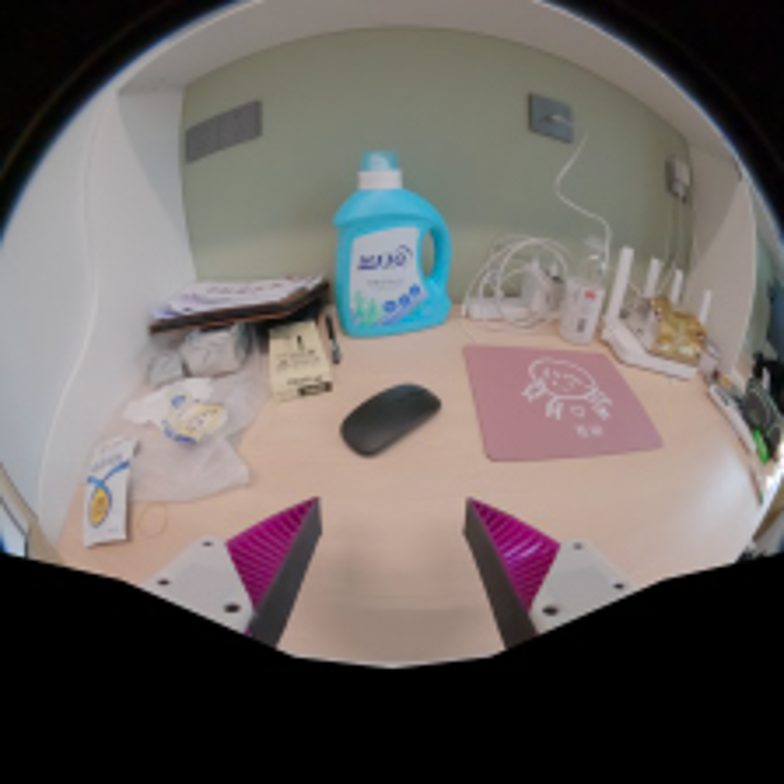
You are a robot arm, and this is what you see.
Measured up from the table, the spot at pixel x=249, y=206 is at 0.218 meters.
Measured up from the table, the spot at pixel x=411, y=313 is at 0.035 meters.
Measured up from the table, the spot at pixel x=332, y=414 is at 0.000 meters.
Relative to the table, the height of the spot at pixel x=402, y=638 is 0.000 meters.
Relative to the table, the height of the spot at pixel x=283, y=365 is 0.032 meters.
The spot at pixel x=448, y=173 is 0.252 meters above the table.
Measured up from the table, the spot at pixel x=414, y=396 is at 0.020 meters.
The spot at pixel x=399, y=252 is 0.131 meters above the table.
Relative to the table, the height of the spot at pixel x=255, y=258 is 0.109 meters.
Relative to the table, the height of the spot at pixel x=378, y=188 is 0.223 meters.
